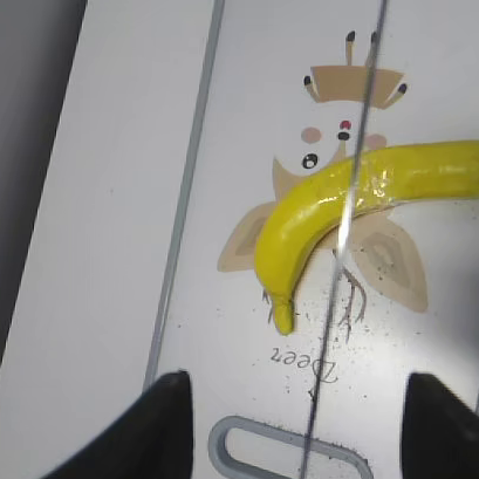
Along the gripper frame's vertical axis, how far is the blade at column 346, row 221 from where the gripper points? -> 24 mm down
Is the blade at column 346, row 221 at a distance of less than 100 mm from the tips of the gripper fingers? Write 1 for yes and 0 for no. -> 0
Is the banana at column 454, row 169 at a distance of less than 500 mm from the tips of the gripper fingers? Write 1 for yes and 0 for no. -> 1
